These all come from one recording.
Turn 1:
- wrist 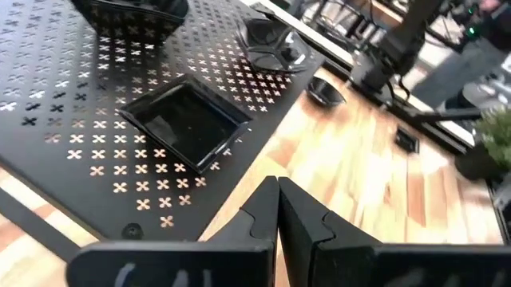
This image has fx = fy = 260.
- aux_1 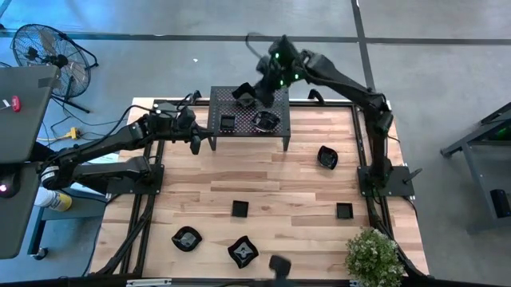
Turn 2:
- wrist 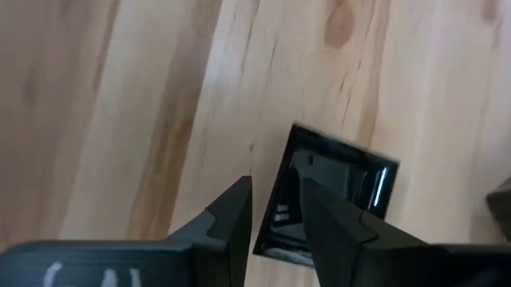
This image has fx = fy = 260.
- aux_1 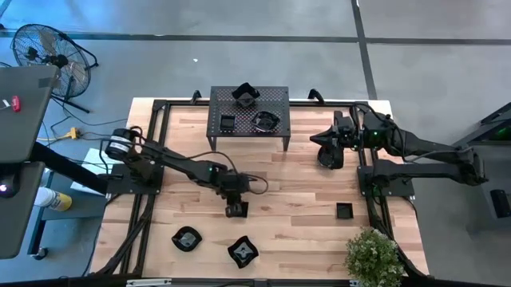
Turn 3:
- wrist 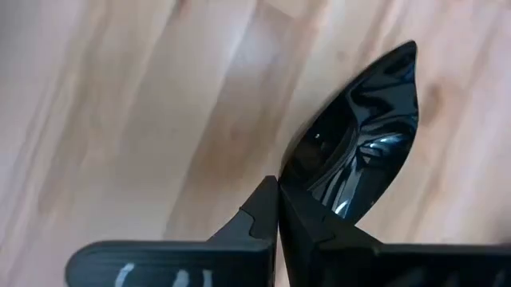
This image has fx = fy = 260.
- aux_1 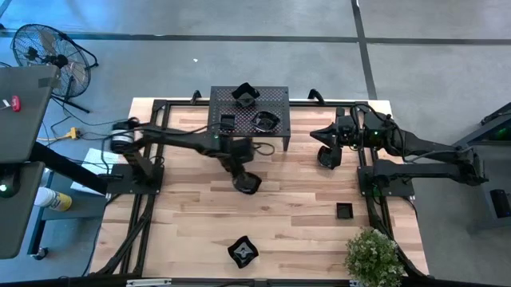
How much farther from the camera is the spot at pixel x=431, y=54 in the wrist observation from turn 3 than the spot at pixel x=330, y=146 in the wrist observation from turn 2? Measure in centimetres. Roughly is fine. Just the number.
6
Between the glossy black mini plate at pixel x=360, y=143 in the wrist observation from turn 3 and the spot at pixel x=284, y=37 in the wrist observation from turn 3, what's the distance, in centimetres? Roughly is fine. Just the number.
9
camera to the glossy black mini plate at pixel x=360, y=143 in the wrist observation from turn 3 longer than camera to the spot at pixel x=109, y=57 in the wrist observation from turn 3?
yes
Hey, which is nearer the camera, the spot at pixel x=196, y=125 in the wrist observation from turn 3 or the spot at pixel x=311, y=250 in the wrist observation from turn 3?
spot at pixel x=311, y=250 in the wrist observation from turn 3
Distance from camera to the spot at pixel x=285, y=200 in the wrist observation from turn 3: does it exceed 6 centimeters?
yes
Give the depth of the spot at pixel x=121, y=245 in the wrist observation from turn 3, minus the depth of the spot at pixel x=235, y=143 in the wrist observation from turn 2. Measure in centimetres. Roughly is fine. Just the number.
-9
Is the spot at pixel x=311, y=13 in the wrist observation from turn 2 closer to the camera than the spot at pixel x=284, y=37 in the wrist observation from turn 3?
yes
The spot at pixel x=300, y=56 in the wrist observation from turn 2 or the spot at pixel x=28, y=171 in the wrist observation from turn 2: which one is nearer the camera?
spot at pixel x=28, y=171 in the wrist observation from turn 2
